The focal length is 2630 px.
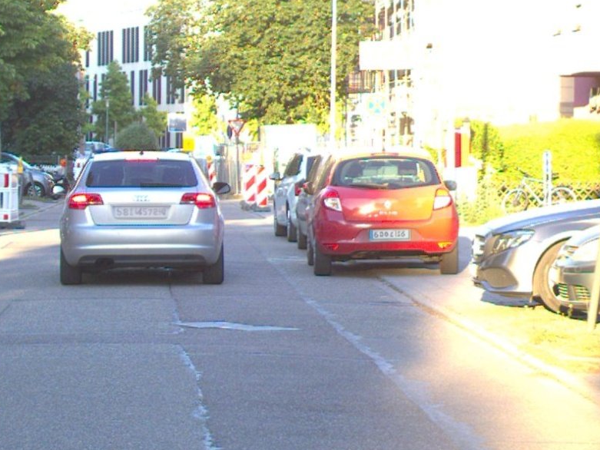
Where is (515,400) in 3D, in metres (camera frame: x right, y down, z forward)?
(1.36, 1.10, 16.57)

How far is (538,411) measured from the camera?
52.1 feet

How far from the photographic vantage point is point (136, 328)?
22.1 m

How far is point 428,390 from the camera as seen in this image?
55.8 ft

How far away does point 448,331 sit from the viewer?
23.0 m

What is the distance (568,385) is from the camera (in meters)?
17.7

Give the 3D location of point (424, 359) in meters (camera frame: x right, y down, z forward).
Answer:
(0.92, 0.99, 19.56)

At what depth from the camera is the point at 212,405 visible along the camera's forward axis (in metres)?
15.6

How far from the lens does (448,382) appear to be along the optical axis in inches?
705

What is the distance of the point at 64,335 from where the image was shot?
21056 millimetres

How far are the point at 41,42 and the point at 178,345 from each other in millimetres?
51212

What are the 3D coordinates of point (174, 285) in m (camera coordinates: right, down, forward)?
(-1.37, 0.65, 28.91)

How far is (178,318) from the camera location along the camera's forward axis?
23.4 metres
